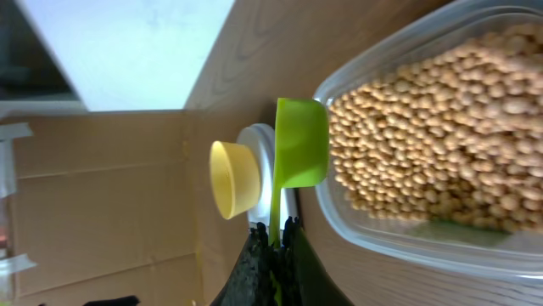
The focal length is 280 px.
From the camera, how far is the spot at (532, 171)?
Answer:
11.7 centimetres
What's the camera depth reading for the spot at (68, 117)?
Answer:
101.8 centimetres
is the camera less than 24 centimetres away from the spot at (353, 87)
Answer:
yep
